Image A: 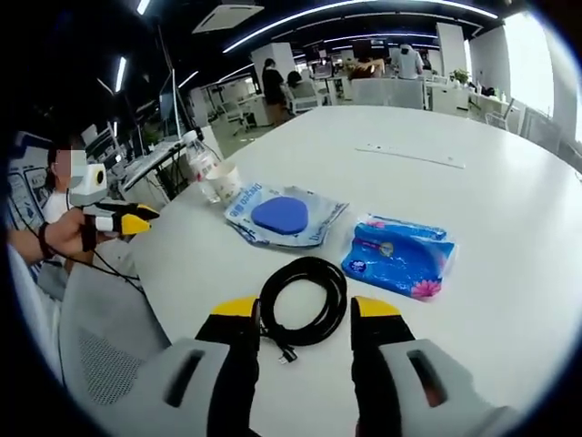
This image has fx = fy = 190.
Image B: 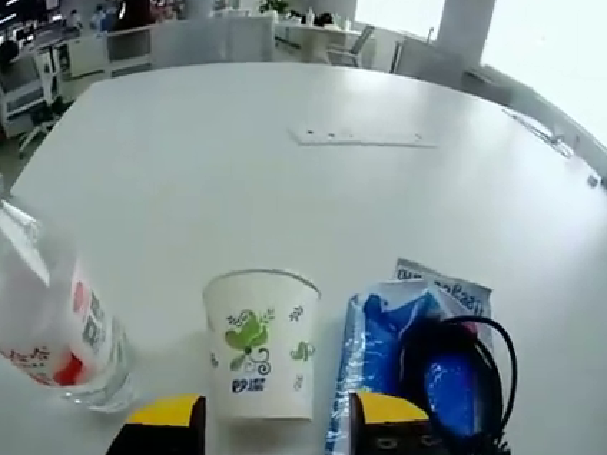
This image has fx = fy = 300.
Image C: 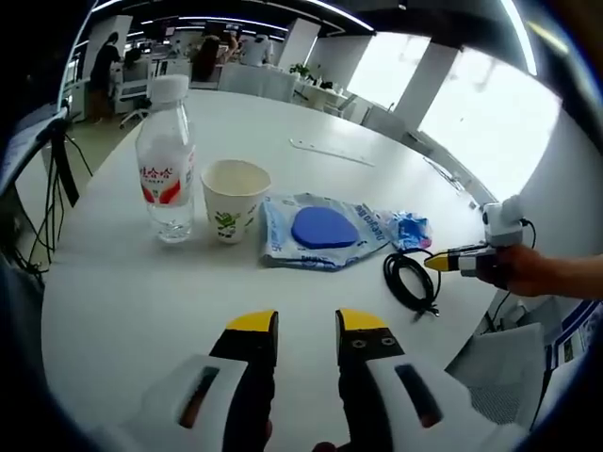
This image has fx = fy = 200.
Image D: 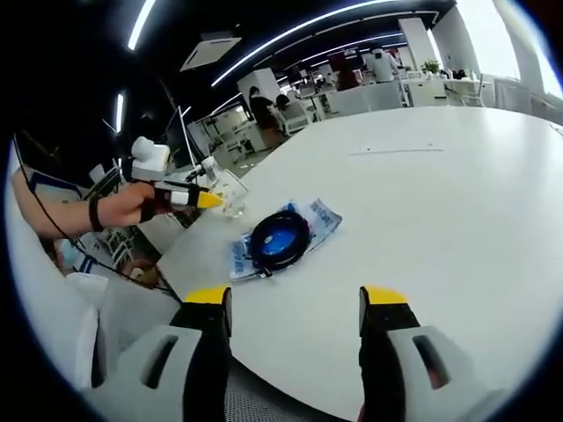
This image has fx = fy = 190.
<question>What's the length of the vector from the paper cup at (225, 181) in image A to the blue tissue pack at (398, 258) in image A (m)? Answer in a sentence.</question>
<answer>I'd say 0.316 m.</answer>
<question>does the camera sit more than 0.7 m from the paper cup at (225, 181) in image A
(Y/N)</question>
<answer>N</answer>
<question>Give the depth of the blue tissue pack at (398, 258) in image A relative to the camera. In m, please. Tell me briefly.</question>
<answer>0.212 m from the camera.</answer>
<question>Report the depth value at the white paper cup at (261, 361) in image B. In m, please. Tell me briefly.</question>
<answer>Approximately 0.135 m.</answer>
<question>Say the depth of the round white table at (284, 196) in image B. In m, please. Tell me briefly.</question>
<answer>Depth: 0.331 m.</answer>
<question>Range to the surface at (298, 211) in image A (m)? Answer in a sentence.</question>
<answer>I'd estimate 0.313 m.</answer>
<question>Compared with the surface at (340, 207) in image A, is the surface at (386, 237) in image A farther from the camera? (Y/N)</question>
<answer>N</answer>
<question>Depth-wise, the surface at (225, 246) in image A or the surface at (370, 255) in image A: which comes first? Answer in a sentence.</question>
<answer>It's the surface at (370, 255) in image A.</answer>
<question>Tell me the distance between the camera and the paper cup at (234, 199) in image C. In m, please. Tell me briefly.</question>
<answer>Looks like 0.172 m.</answer>
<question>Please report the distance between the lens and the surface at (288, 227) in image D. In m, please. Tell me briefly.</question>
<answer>Looks like 0.338 m.</answer>
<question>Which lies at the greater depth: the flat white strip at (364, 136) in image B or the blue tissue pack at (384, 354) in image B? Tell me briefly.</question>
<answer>The flat white strip.</answer>
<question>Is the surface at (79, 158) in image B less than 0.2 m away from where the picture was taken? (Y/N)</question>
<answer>N</answer>
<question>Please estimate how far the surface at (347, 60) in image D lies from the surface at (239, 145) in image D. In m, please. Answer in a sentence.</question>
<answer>The distance is about 3.346 m.</answer>
